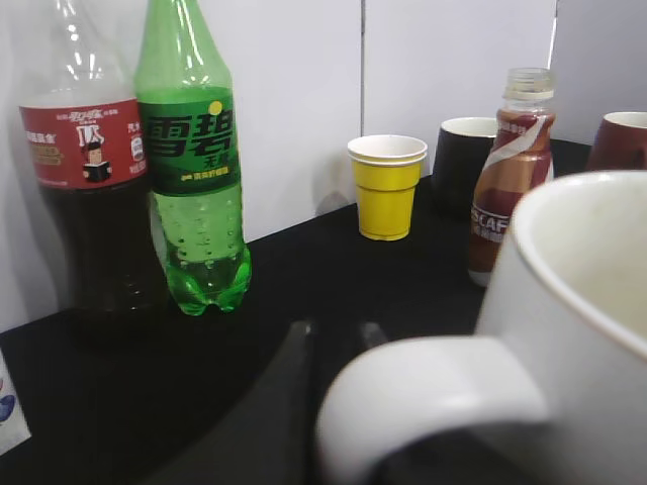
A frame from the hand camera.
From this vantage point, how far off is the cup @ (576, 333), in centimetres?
roughly 6.4 centimeters
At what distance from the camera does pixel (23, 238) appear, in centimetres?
roughly 33.4 centimeters
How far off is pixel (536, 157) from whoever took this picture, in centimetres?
roughly 33.0 centimeters
